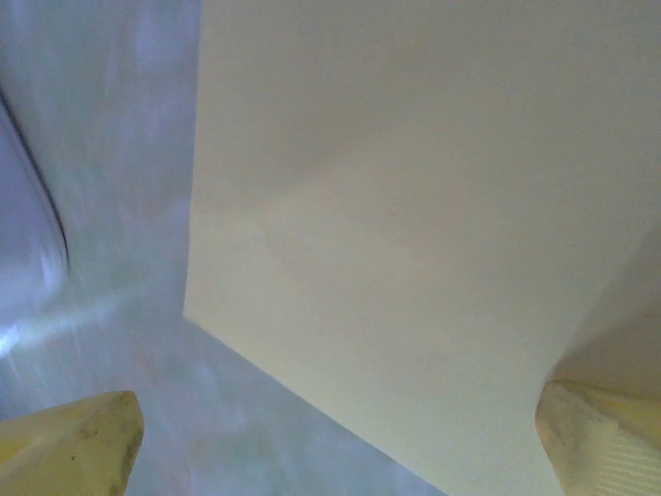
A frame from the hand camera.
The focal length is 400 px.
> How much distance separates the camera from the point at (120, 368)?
21.6cm
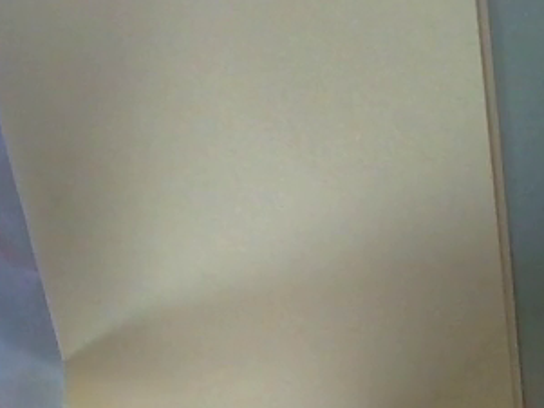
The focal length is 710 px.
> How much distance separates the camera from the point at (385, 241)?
7.7cm
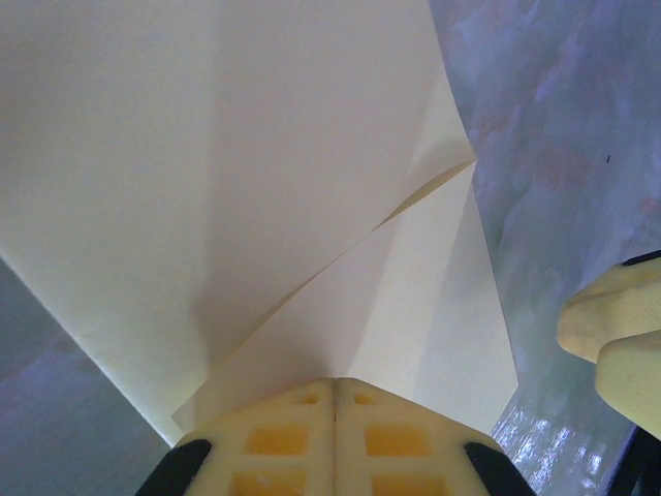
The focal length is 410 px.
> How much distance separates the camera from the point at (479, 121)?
11.6cm
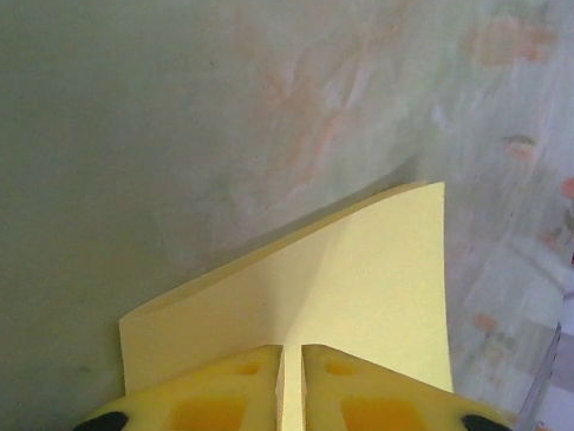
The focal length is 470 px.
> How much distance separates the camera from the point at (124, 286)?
6.9cm
